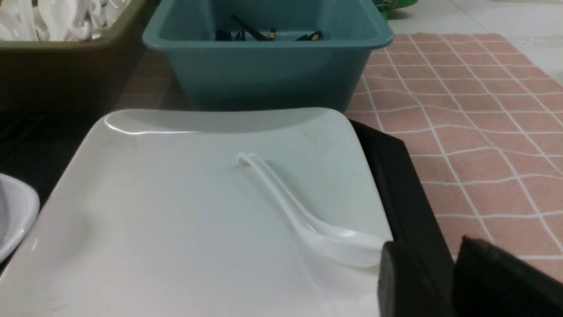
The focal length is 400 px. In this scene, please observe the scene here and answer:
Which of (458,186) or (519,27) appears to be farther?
(519,27)

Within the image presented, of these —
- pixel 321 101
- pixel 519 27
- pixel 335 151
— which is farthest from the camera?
pixel 519 27

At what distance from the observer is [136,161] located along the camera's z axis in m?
0.346

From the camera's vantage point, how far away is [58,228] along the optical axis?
0.286 meters

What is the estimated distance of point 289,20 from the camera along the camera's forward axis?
60.4 centimetres

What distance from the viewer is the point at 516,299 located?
0.080 m

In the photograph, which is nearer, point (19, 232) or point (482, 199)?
point (19, 232)

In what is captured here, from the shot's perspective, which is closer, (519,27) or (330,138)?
(330,138)

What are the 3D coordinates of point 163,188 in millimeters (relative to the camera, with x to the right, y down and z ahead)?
(-102, 18, 324)

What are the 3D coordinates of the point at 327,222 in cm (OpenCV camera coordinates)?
(2.8, 4.2, 29.4)

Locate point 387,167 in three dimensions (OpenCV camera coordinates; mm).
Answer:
(79, 1, 323)

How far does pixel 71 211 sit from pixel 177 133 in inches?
4.53

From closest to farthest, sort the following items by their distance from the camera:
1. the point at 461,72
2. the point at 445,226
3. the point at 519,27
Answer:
the point at 445,226, the point at 461,72, the point at 519,27

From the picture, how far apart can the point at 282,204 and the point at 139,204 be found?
110mm

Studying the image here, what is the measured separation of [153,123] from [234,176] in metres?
0.104

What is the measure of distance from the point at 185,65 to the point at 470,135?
0.947ft

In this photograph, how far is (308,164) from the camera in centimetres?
34.8

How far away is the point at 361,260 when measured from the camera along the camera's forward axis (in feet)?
0.864

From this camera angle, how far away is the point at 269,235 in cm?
28.7

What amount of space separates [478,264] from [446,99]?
0.408 m

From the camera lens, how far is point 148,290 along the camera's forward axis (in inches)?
9.90

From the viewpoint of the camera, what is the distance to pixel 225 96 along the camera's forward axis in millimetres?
401

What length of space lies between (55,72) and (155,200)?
0.160 meters
